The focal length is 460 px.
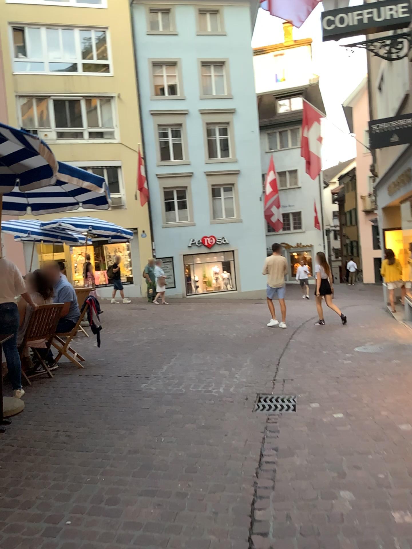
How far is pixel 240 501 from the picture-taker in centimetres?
251

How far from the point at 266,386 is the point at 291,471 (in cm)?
188

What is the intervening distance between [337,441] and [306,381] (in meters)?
1.52

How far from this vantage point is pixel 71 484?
2736 millimetres

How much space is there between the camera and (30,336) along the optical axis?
4898mm

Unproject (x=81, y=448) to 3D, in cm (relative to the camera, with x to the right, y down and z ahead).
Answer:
(-87, 127, 324)

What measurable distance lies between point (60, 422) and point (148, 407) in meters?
0.75

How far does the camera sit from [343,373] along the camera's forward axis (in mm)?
4828

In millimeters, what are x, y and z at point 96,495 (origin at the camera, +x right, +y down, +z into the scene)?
(-619, 1295, 2611)

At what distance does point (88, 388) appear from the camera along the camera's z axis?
4.73 metres

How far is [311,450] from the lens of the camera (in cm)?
307

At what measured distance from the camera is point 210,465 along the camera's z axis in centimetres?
294

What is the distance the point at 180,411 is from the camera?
396cm

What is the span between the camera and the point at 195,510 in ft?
8.03

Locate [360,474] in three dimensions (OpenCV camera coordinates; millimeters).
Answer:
(914, 1208, 2691)
